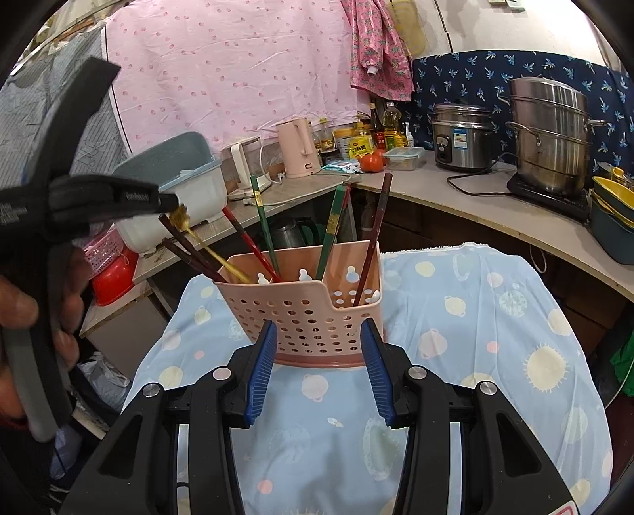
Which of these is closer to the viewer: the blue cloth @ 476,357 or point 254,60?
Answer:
The blue cloth @ 476,357.
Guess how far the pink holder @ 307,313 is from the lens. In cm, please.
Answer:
Approx. 25.7cm.
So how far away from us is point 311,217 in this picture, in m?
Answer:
Approx. 1.011m.
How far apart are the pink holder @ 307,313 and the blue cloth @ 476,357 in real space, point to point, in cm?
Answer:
Approx. 22.4cm.
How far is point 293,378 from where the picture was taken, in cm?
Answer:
Approx. 30.4cm.
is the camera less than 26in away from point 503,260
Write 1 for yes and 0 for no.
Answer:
1
